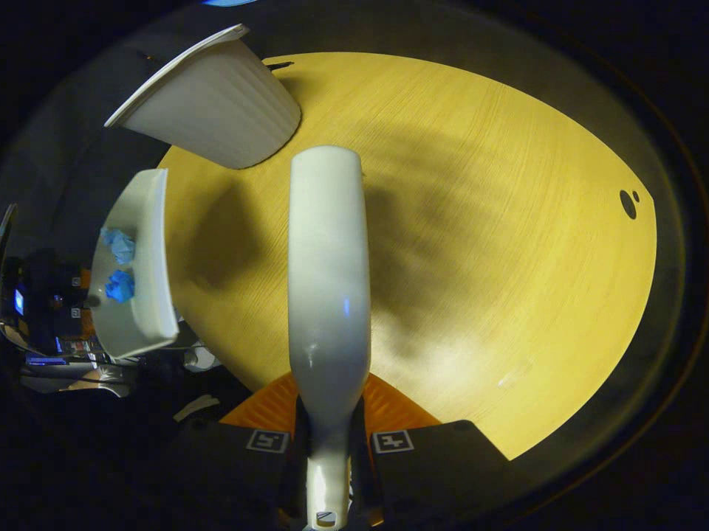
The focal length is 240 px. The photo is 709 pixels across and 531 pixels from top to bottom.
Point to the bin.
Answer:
(216, 118)

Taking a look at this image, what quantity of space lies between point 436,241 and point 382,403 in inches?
7.22

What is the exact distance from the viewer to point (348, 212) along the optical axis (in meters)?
0.099

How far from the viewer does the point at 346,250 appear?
9.5cm

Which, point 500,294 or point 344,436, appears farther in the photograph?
point 500,294

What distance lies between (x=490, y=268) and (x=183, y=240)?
0.444 metres

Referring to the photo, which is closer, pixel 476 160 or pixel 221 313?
pixel 476 160

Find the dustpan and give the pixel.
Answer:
[139,273]

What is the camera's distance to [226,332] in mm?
297

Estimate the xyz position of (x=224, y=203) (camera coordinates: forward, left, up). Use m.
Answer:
(0.296, 0.188, 0.106)

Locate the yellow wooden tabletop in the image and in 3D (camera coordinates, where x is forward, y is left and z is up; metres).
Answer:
(503, 243), at (0.212, -0.158, 0.027)

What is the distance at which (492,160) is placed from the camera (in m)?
0.211

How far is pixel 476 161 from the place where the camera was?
0.217 metres

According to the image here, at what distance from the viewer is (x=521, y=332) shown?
0.204 metres

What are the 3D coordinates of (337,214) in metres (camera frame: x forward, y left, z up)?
(0.097, 0.007, 0.024)

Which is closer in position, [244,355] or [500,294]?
[500,294]

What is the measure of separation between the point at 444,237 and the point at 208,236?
320mm

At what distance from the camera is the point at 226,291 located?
0.295m

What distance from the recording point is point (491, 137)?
20.8cm

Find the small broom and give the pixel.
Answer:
[326, 273]

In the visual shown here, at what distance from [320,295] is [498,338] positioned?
223 mm
